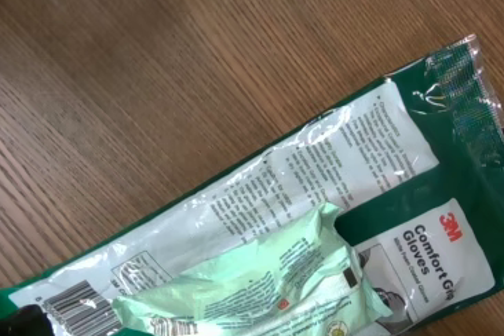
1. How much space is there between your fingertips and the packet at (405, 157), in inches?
6.2 inches
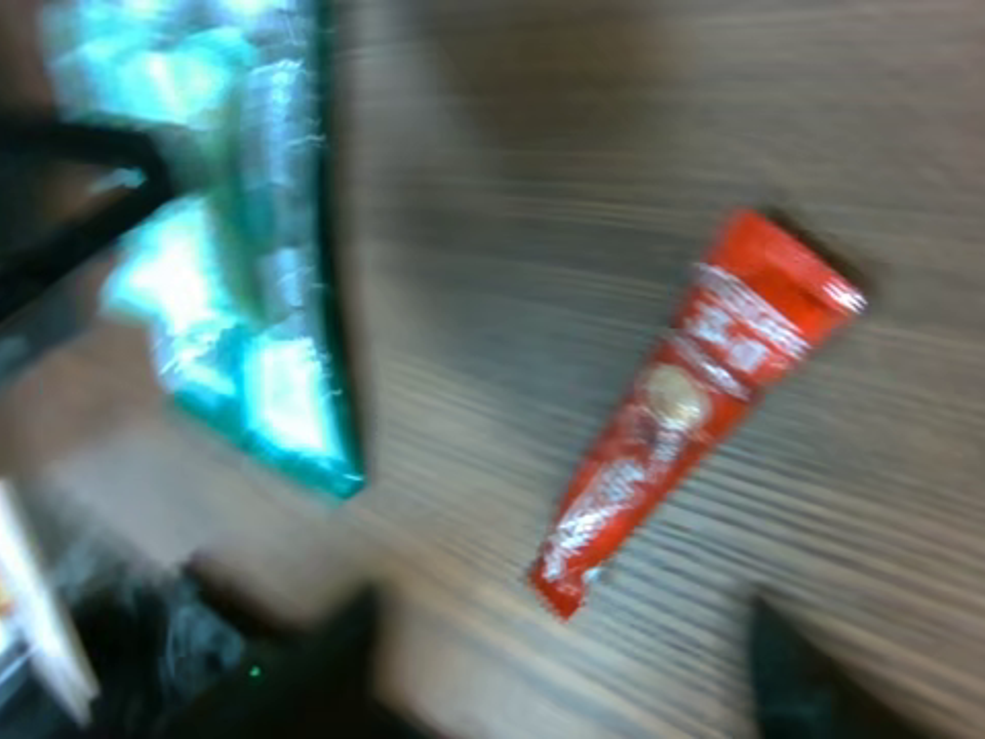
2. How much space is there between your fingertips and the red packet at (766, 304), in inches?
3.7 inches
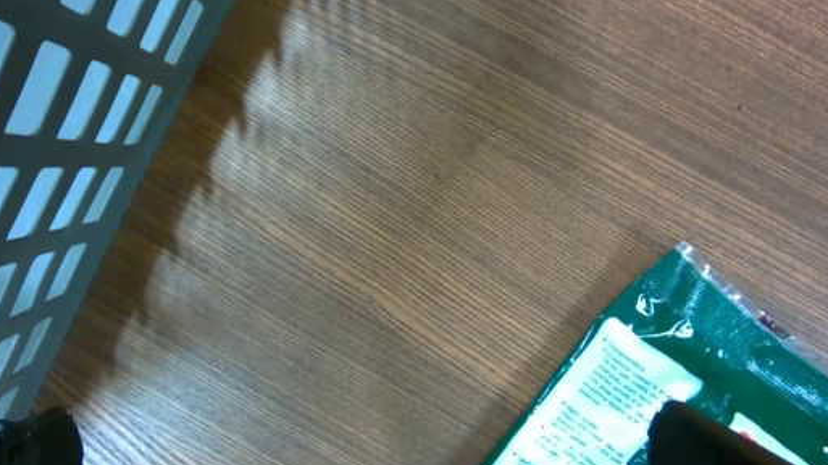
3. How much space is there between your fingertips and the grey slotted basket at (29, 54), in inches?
5.3 inches
